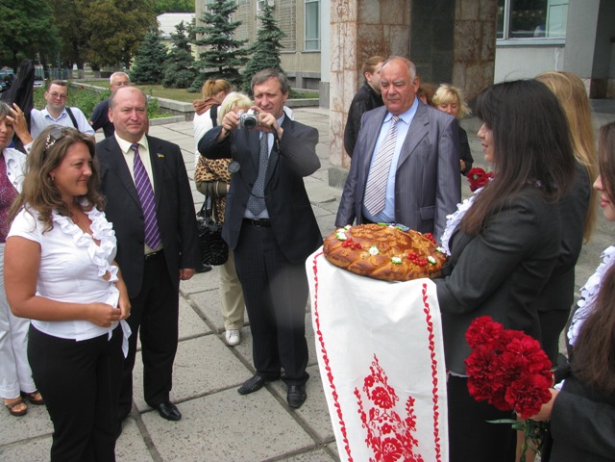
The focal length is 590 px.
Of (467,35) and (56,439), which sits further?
(467,35)

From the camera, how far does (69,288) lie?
2658 millimetres

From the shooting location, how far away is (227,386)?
163 inches

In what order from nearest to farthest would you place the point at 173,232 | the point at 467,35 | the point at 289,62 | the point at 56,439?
the point at 56,439
the point at 173,232
the point at 467,35
the point at 289,62

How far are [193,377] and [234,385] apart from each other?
33cm

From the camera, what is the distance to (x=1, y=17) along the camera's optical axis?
1633 inches

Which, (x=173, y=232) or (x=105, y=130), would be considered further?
(x=105, y=130)

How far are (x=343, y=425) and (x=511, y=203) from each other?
119 centimetres

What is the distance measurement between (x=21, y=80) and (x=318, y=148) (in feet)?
27.4

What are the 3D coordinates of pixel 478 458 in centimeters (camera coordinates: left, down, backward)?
(-67, 89, -232)

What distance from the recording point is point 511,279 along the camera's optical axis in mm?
2184

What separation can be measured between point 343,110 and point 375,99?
2.98 m

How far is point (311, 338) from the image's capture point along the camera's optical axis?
484 cm

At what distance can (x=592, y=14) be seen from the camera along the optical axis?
36.5 feet

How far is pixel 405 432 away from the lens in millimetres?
2395

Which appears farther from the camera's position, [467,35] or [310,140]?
[467,35]

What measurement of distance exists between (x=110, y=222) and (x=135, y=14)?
4655cm

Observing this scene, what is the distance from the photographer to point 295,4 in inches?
988

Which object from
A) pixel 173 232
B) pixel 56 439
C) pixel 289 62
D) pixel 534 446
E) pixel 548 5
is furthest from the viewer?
pixel 289 62

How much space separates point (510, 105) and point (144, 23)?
47.8m

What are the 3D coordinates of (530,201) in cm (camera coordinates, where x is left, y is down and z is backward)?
(-79, -10, -209)

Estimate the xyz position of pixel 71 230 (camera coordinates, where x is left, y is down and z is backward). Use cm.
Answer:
(107, 0, -267)

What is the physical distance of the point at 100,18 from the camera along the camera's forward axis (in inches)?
1730
